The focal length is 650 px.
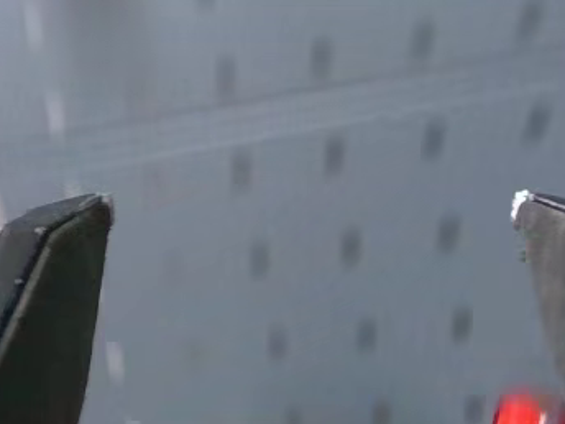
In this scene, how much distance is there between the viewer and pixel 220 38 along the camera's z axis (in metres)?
0.198

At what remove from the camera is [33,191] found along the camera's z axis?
20.8 centimetres

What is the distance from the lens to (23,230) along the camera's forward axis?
82mm

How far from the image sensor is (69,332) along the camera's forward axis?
8.3 centimetres

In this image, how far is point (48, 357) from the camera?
0.247 feet

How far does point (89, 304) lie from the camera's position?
0.091 m

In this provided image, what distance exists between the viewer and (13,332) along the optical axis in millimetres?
68

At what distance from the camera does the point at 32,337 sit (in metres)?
0.072
